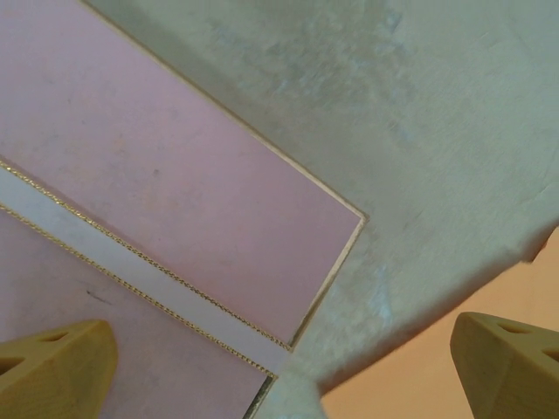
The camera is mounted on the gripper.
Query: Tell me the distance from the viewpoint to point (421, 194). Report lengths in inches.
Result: 7.9
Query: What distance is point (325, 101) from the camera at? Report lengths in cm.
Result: 19.3
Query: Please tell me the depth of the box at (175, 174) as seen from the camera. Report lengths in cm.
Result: 10.2
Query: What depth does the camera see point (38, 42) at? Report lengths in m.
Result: 0.100
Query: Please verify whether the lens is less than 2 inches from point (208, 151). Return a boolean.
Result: false
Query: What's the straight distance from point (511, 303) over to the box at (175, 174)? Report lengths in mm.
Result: 219
